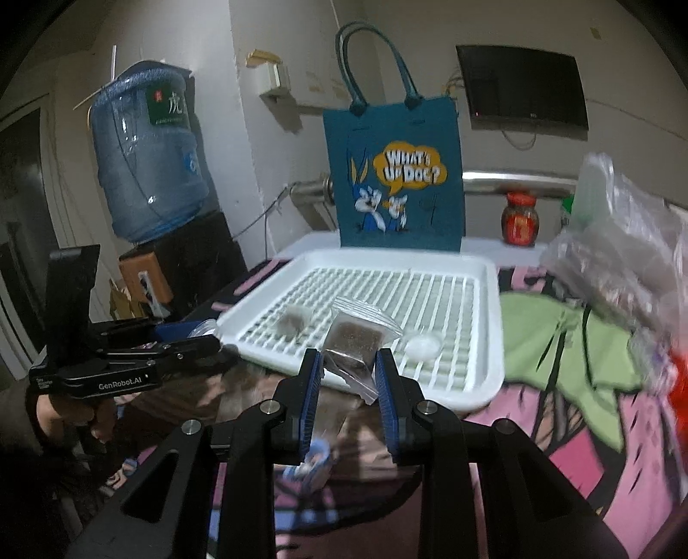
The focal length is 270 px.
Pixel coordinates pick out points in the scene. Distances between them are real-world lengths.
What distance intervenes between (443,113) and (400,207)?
205 millimetres

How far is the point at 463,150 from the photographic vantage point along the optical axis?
1284 millimetres

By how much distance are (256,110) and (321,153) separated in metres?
0.301

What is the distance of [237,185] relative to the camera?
57.6 cm

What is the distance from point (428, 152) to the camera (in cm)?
41.5

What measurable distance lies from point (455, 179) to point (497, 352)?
335 mm

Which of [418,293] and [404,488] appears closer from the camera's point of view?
[404,488]

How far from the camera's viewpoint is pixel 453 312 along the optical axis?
292 mm

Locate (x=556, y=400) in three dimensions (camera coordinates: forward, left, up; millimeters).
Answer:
(164, -187, -99)

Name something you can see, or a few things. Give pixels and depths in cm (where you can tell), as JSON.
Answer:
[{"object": "lid", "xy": [424, 346], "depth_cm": 25.0}, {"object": "water bottle", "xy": [146, 151]}, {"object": "bag", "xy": [293, 320], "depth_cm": 30.0}]

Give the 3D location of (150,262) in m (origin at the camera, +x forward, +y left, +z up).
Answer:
(0.411, 0.382, 0.052)

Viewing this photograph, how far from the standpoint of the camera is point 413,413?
2.92 inches

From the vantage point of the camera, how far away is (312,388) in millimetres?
90

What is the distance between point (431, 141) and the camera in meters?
0.402

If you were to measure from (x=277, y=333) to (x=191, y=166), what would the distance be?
434mm

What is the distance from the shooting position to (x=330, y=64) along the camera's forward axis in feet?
2.406

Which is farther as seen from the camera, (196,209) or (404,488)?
(196,209)
